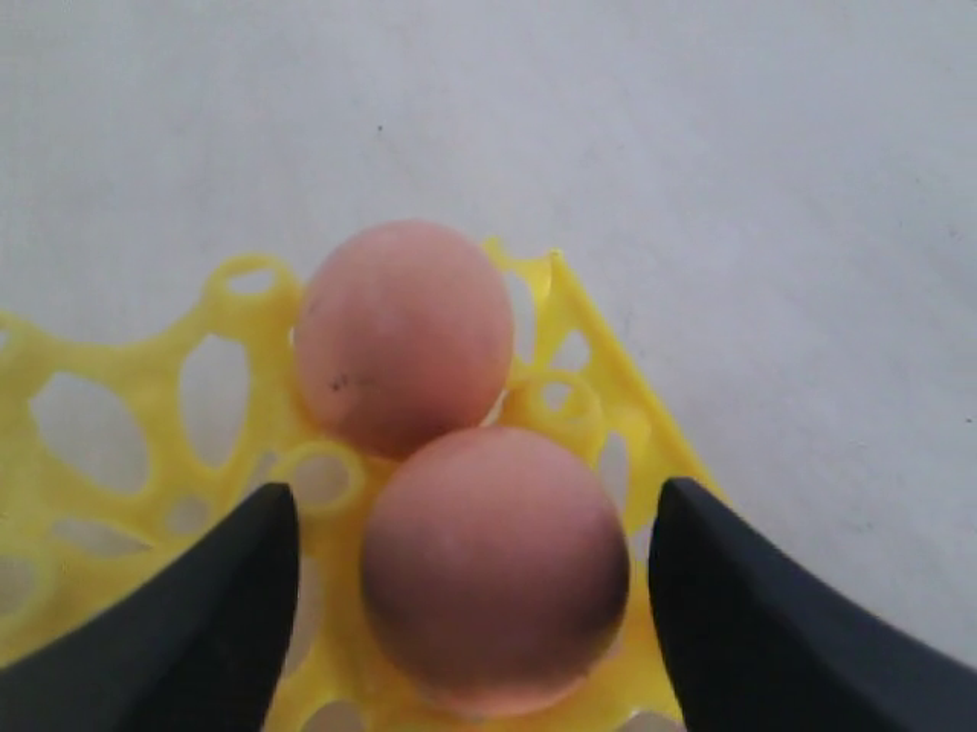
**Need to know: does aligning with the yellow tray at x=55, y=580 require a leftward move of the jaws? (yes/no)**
yes

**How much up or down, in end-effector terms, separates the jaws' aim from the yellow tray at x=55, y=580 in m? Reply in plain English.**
To bring the jaws onto the yellow tray at x=55, y=580 vertically in the wrist view, the gripper should travel 0.012m down.

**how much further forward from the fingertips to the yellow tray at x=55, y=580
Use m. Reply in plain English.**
The yellow tray at x=55, y=580 lies ahead of the gripper tips, along the gripper axis, by 0.005m.

